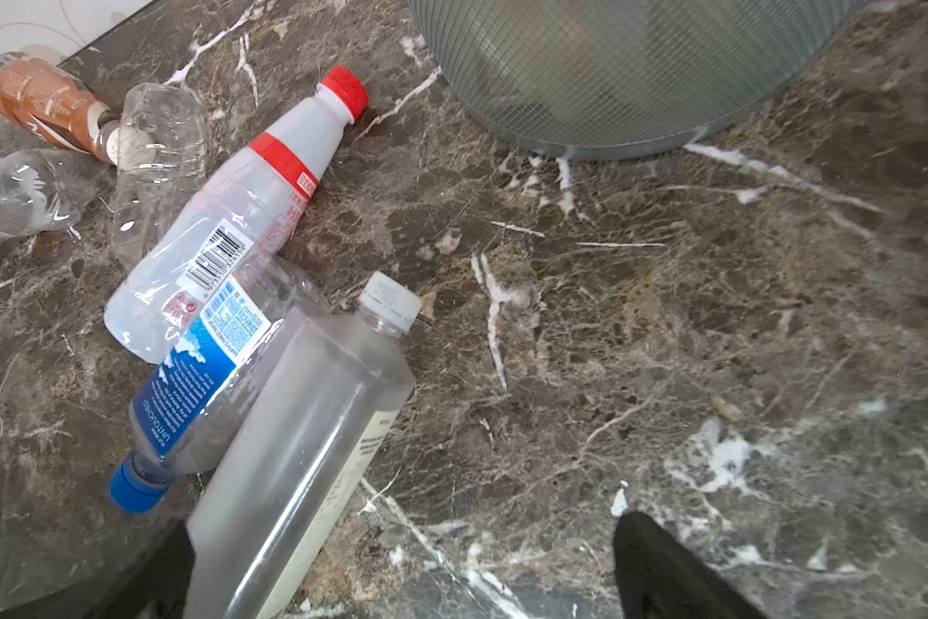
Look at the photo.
To slide the brown bottle located at (41,96) toward the red-capped bottle located at (251,199), which way do I push it, left or right, from the camera's view?
Right.

If someone looked at this image through the back of the sheet, on which side of the brown bottle located at (41,96) would they see the red-capped bottle located at (251,199), right or left?
Left.

